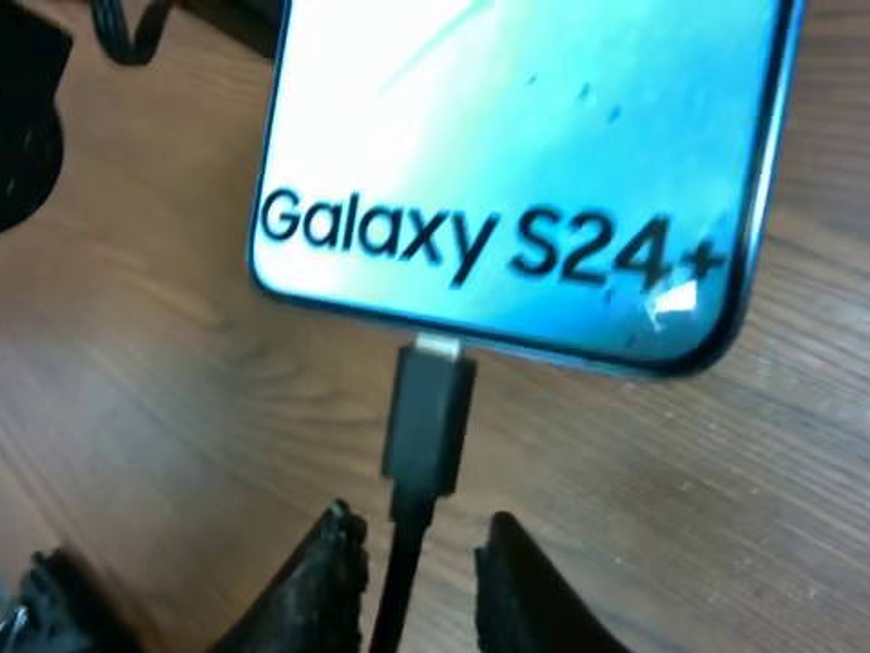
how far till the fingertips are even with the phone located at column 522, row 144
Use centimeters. 0.7 cm
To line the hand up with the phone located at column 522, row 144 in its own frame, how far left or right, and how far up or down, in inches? 0.5 in to the right, then 2.4 in up
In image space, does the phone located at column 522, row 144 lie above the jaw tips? yes
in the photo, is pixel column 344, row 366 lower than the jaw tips no
